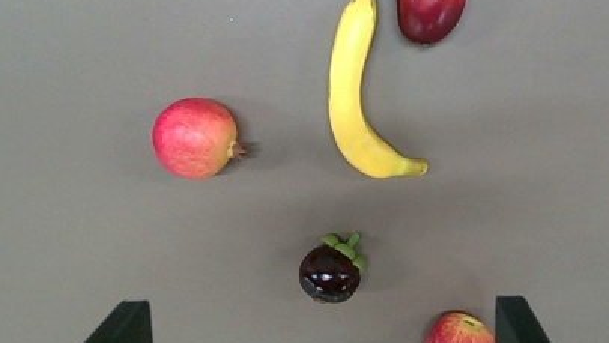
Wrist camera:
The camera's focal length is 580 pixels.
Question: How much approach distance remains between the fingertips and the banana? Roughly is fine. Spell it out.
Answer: Three hundred ninety-two millimetres

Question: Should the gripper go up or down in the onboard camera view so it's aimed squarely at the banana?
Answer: Up

